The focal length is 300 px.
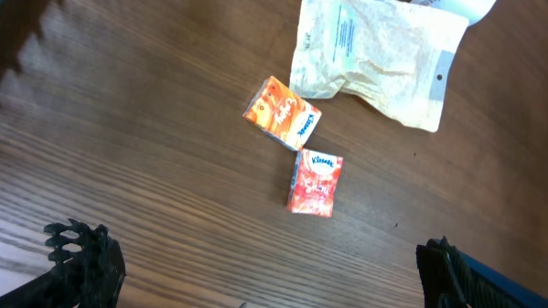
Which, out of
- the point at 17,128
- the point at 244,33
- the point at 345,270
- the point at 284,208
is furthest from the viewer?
the point at 345,270

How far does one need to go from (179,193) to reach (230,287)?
0.417 ft

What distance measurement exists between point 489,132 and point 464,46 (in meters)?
0.147

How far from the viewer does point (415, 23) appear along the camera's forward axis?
0.381 m

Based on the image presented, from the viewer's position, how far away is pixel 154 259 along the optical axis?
0.316m

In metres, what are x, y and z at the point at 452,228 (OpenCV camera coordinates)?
(0.280, 0.118, 0.463)

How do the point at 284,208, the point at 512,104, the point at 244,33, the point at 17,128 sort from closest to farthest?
the point at 17,128, the point at 244,33, the point at 284,208, the point at 512,104

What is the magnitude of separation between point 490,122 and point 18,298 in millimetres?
587

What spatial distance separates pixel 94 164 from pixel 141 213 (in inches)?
2.62

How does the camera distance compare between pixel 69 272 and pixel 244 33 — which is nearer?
pixel 69 272

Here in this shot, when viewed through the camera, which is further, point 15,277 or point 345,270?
point 345,270

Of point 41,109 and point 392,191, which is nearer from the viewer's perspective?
point 41,109

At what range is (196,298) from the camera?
0.334 metres

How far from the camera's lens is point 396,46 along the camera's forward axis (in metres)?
0.372

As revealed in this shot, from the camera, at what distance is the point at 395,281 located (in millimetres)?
431

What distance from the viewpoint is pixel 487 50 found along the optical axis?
0.465 m

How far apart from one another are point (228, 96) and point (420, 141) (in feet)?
0.934

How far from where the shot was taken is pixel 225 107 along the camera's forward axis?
0.330m

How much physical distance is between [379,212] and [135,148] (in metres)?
0.319

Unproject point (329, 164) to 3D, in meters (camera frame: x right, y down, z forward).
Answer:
(0.065, 0.012, 0.345)

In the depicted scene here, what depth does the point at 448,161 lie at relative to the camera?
17.74 inches

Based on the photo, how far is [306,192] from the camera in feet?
1.112

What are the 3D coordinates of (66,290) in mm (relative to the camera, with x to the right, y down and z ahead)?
(-50, 33, 70)
